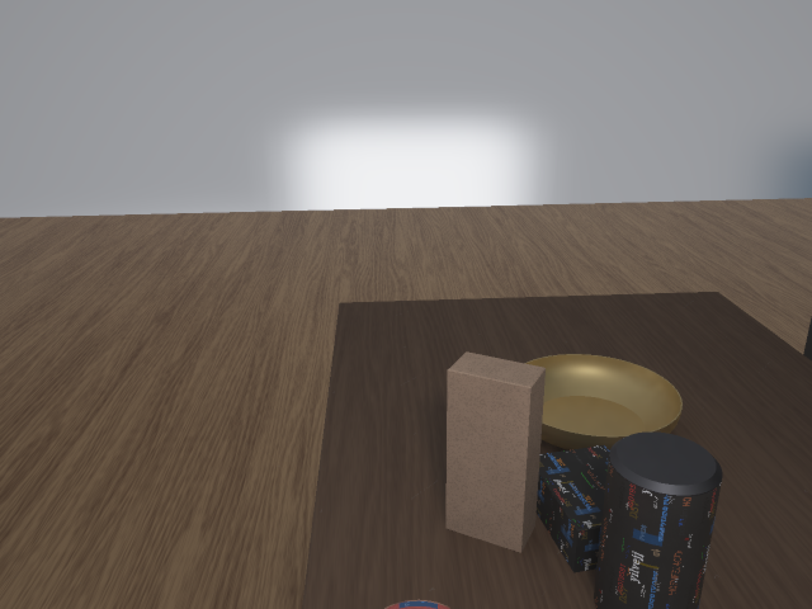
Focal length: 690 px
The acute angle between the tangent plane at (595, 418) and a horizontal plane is 0 deg.
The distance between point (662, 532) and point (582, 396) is 32.8 cm.
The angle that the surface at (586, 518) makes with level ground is 0 deg.
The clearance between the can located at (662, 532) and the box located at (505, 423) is 6.0 cm.
